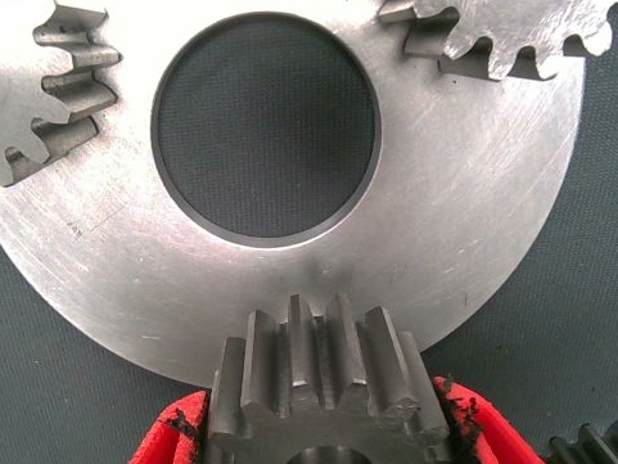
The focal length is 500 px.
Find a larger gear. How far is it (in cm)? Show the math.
Location: (328, 433)
Endpoints: (209, 425), (443, 419)
Span in the image = √((443 - 209)² + (425 - 419)²) = 234 px
Actual span ≈ 3.6 cm
Depth = focal length × actual span / span in the image = 500 × 3.6 / 234 = 7.7 cm
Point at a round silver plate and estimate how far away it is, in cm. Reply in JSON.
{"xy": [451, 206], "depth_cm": 11.4}
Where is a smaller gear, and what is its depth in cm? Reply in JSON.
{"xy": [468, 13], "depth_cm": 7.3}
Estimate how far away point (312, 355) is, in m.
0.082
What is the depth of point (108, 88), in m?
0.103
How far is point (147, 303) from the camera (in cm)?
12.4
